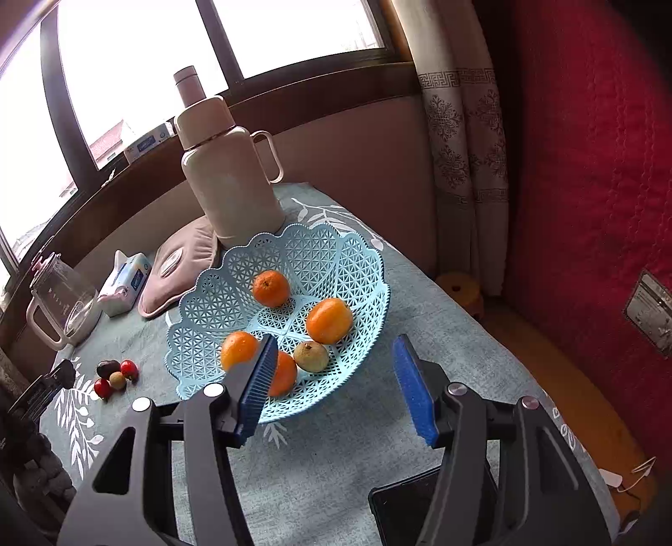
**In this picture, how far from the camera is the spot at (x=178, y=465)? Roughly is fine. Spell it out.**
Sixteen centimetres

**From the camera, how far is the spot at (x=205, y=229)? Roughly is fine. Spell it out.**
Forty-two centimetres

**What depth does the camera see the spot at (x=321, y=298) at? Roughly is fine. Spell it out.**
Twenty-seven centimetres

